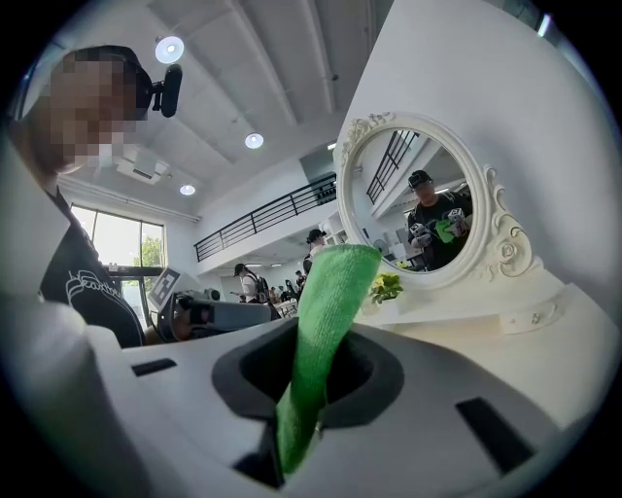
The vector from the cloth seen at [330, 292] to the point at [257, 190] has a length of 530 cm.
Between the point at [393, 132] and the cloth seen at [330, 292], the more distant from the lens is the point at [393, 132].
The z-distance from the camera to the point at [254, 238] is 452 cm.
From where the picture was taken, the point at [412, 130] is about 37 cm away.
A straight line from the point at [223, 245] to the point at [412, 130] would be 564 cm long.
By my estimate, the point at [265, 195] is 460 cm from the camera.
